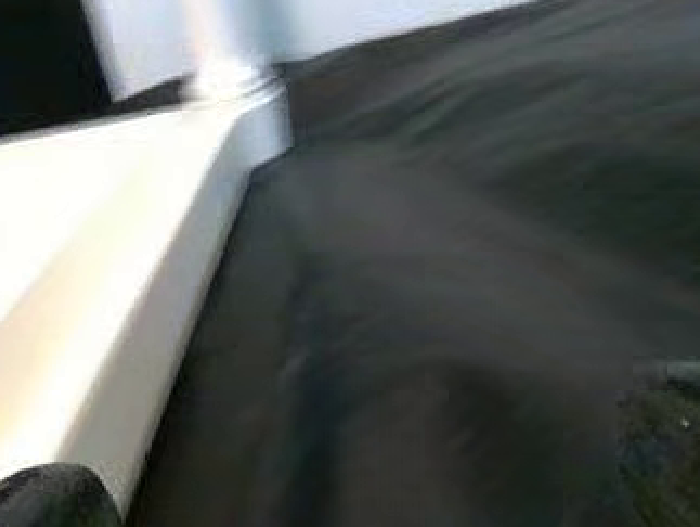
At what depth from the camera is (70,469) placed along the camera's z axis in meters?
0.095

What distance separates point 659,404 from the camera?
98mm

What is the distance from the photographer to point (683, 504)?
91 mm

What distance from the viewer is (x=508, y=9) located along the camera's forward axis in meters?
0.578

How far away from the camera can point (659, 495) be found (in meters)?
0.097

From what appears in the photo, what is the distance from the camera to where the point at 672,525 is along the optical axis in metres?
0.094

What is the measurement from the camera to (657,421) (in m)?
0.098

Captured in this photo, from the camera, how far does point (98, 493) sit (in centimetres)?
9.6
